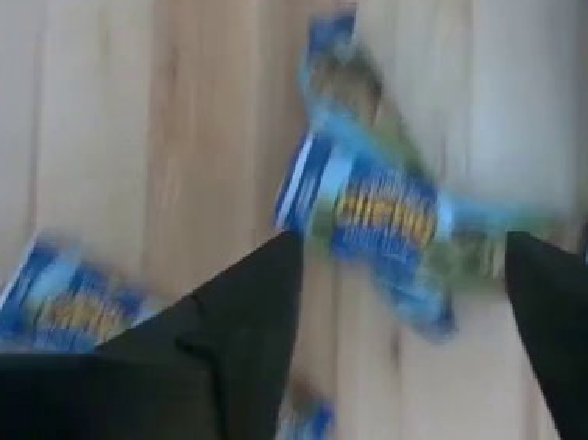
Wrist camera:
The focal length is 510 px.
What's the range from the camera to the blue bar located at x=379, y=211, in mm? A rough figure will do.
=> 170 millimeters
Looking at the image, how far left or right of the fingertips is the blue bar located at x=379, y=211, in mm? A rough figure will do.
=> 3 millimeters left
